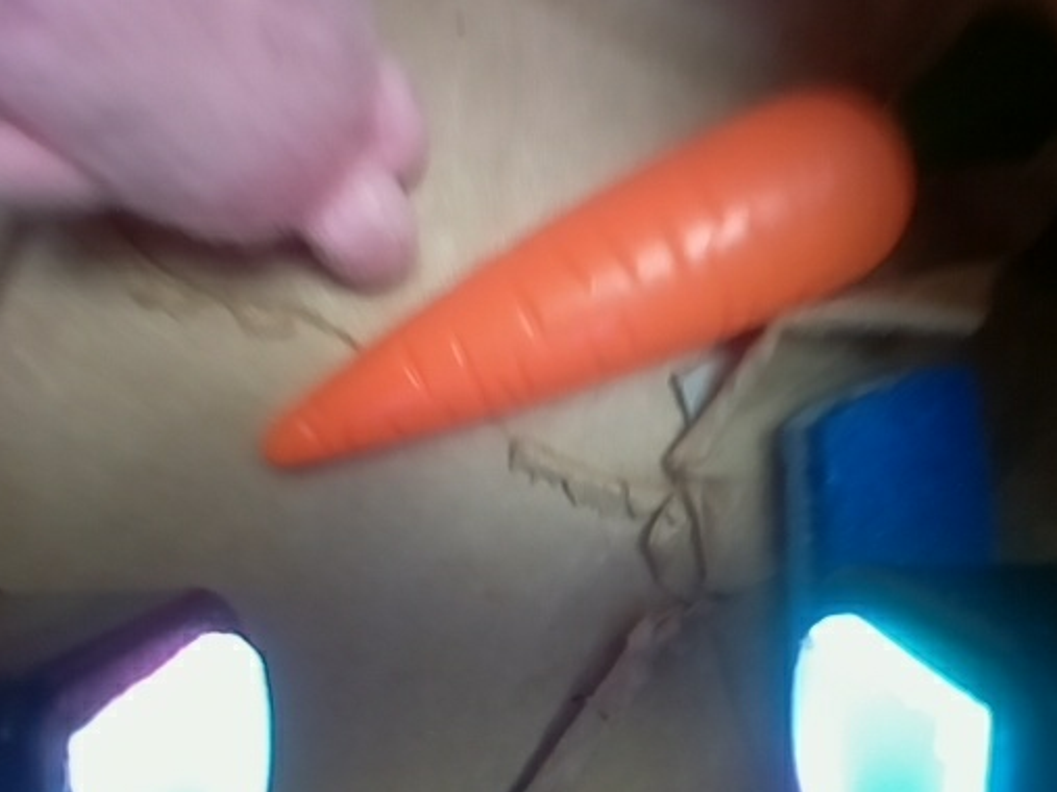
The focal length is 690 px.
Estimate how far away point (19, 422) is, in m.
0.092
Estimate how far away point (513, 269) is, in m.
0.087
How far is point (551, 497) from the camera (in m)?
0.111
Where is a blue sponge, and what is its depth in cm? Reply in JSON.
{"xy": [893, 469], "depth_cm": 10.0}
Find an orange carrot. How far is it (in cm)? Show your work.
Location: (618, 301)
Opposite edges: (262, 453), (907, 148)
Apparent size = sqrt((907 - 262)^2 + (453 - 148)^2) = 713 px
Actual size ≈ 9.8 cm
Depth = focal length * actual size / apparent size = 690 * 9.8 / 713 = 9.5 cm
